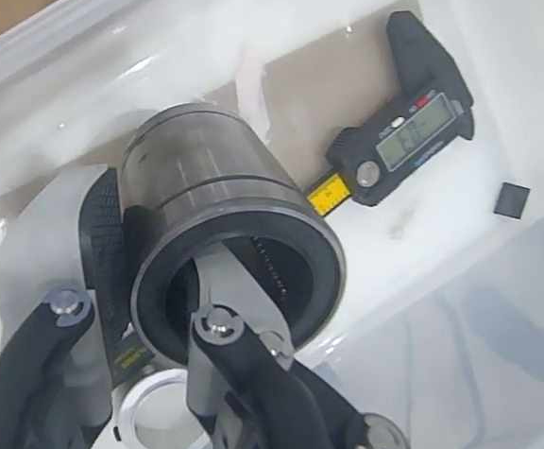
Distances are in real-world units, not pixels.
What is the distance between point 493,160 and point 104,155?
0.201 metres

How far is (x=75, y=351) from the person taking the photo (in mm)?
84

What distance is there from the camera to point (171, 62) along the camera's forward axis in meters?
0.185

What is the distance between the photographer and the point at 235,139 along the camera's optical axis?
14.2 cm

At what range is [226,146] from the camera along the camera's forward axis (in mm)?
135

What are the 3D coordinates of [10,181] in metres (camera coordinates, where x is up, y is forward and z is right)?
(0.017, 0.166, -0.105)

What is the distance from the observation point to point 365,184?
0.714 feet

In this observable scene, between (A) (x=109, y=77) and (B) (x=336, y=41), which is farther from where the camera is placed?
(B) (x=336, y=41)

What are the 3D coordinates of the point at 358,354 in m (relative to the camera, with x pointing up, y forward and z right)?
(-0.065, 0.251, 0.042)

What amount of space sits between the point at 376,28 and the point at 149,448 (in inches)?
8.70

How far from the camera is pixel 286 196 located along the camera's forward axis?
4.84 inches

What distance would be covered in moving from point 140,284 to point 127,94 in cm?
9.8

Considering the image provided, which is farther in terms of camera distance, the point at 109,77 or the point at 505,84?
the point at 505,84

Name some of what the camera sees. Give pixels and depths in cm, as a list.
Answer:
- steel linear bearing (209,179): 12.1 cm

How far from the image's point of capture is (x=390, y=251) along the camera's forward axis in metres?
0.252

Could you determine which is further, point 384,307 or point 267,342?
point 384,307

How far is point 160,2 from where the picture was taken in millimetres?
176

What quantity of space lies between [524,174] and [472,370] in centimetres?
11.7
